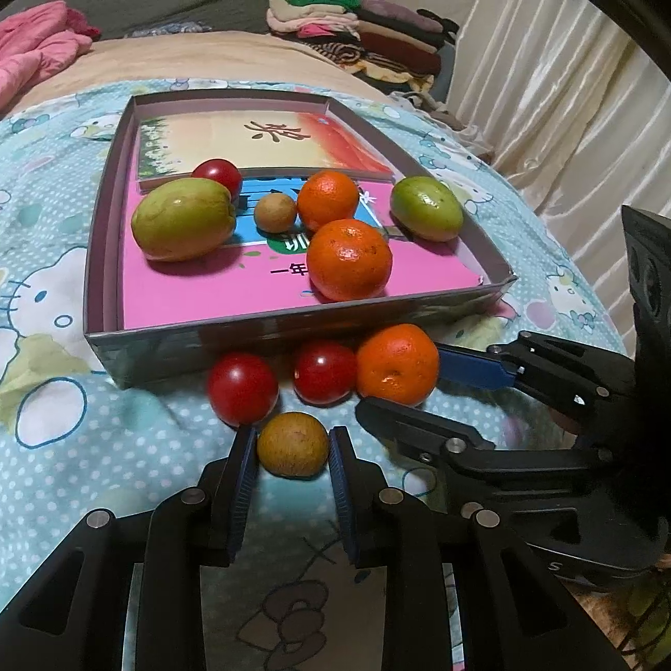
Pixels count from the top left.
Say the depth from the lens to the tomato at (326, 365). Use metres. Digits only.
0.129
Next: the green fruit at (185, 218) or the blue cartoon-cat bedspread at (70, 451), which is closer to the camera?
blue cartoon-cat bedspread
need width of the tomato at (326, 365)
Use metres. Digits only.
0.027
